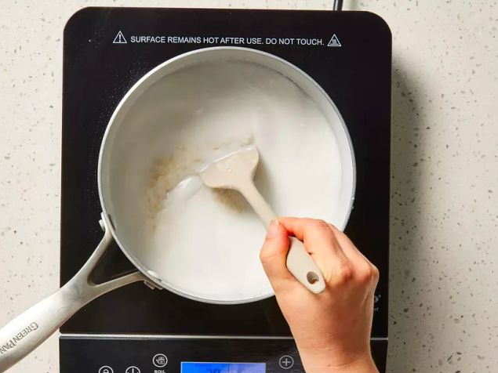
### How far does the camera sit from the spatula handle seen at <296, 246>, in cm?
61.8 centimeters

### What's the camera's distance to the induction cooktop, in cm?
74.3 centimeters

